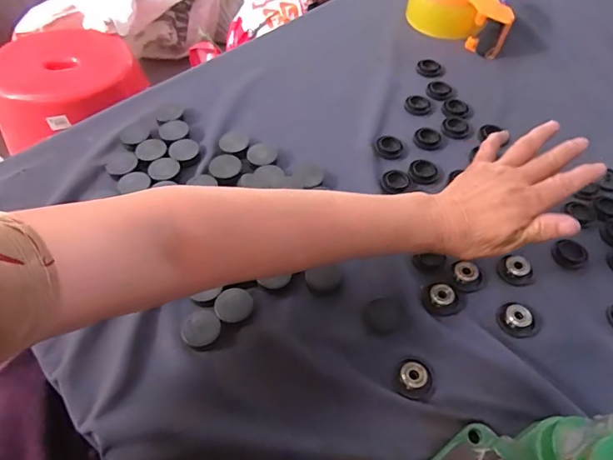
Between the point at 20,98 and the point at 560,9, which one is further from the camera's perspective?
the point at 20,98

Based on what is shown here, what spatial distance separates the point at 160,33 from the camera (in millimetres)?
1279

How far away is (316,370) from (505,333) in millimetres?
173

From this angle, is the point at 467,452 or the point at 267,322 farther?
the point at 267,322

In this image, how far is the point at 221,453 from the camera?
0.348 m

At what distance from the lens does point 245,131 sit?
550 millimetres

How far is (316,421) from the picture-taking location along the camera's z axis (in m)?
0.365

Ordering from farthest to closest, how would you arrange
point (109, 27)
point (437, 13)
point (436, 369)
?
point (109, 27), point (437, 13), point (436, 369)

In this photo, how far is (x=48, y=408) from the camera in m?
0.455

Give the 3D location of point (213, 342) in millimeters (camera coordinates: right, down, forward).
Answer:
(-80, 97, 397)

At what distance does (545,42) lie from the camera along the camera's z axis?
2.147 ft

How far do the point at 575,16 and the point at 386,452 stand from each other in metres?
0.718

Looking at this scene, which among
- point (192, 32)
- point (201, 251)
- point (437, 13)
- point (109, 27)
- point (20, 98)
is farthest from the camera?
point (192, 32)

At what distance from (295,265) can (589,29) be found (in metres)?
0.648

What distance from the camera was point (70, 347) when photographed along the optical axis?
386mm

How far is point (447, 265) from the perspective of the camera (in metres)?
0.450

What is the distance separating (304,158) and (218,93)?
14.8 centimetres

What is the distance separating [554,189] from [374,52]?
0.365m

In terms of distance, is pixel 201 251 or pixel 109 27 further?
pixel 109 27

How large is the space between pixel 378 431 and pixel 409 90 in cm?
43.0

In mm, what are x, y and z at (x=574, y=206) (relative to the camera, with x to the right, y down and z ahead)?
(288, -26, 497)

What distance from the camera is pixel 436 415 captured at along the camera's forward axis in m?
0.369

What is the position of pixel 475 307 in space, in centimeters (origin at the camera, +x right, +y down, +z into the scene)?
(15.7, 7.2, 42.9)
